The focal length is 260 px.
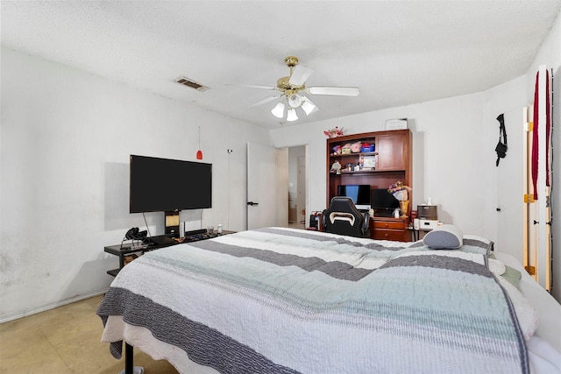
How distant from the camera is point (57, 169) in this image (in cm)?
280

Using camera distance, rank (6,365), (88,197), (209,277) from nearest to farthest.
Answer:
(209,277) → (6,365) → (88,197)

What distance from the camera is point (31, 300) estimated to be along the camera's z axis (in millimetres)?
2611

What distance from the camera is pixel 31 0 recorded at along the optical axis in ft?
6.17

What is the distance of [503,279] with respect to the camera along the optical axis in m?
1.02

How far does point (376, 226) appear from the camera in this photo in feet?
12.8

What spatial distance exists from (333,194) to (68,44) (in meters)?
4.01

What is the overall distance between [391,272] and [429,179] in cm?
349

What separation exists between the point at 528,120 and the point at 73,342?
14.7 feet

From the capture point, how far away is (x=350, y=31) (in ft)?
7.21

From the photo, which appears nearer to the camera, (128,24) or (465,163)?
(128,24)

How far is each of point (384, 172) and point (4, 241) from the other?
4.75m

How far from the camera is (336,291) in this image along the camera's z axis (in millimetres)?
1076

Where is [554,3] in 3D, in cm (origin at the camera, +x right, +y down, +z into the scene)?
(197, -132, 188)

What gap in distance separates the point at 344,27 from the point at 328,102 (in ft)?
6.20

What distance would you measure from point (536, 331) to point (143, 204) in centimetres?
349

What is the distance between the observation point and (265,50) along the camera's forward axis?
2484 millimetres

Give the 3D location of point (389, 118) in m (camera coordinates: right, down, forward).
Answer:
(1.79, -1.12, 4.31)

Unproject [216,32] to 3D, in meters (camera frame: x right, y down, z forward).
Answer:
(-0.54, -1.31, 2.23)

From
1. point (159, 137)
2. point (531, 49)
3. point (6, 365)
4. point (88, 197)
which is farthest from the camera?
point (159, 137)

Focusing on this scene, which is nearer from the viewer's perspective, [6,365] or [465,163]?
[6,365]

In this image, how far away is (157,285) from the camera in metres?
1.40

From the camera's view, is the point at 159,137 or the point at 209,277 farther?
the point at 159,137
